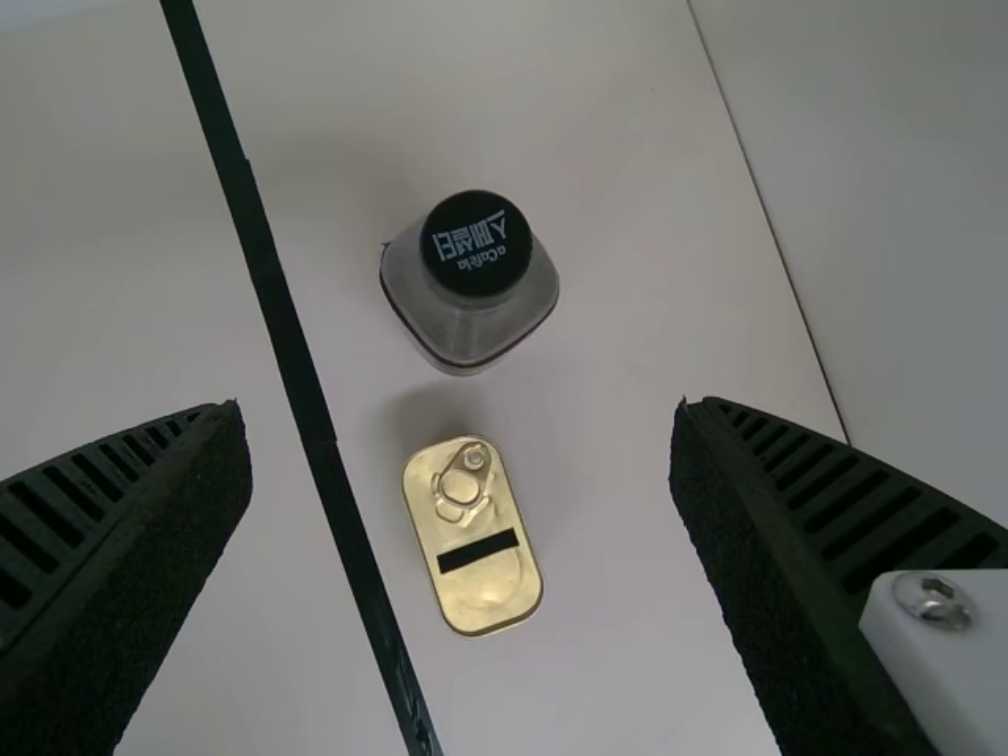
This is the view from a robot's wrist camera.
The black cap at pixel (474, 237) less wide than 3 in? yes
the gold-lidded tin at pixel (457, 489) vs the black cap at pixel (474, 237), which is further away gold-lidded tin
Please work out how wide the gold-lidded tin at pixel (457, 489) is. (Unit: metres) 0.054
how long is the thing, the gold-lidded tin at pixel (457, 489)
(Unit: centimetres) 10.1
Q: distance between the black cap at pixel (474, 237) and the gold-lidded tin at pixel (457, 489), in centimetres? 15.4
